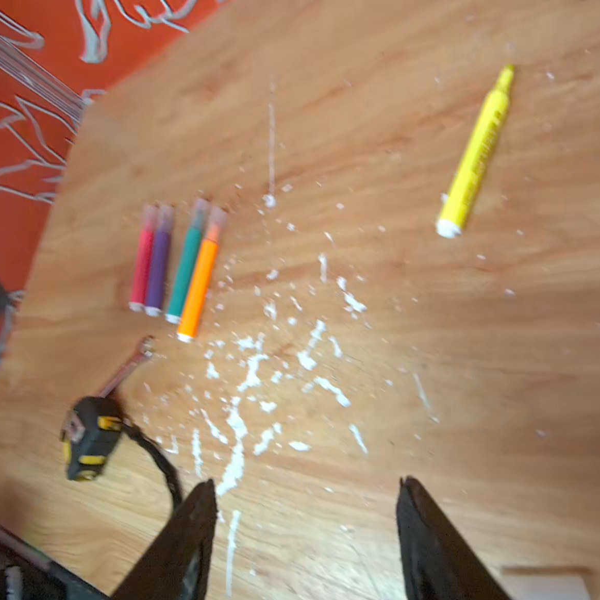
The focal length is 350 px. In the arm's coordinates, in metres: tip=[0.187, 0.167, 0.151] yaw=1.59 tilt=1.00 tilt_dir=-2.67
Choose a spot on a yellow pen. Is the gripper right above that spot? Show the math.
Yellow pen: at (468, 177)
Going straight down, the gripper lands at: (437, 472)
Error right in the picture ≈ 0.048 m
Error up in the picture ≈ 0.166 m
Picture right, in the arm's axes = (cos(yaw), sin(yaw)) = (cos(1.59), sin(1.59)) = (-0.019, 1.000)
Picture up, in the arm's axes = (-sin(yaw), cos(yaw)) = (-1.000, -0.019)
Move = error right × picture right + error up × picture up = 0.048 × (-0.019, 1.000) + 0.166 × (-1.000, -0.019) = (-0.167, 0.045) m
Goal = tip + move = (0.187, 0.167) + (-0.167, 0.045) = (0.020, 0.212) m
Distance to move = √((-0.167)² + 0.045²) = 0.173 m
Lined up (within 0.02 m)? 0.173 ≥ 0.02, so no
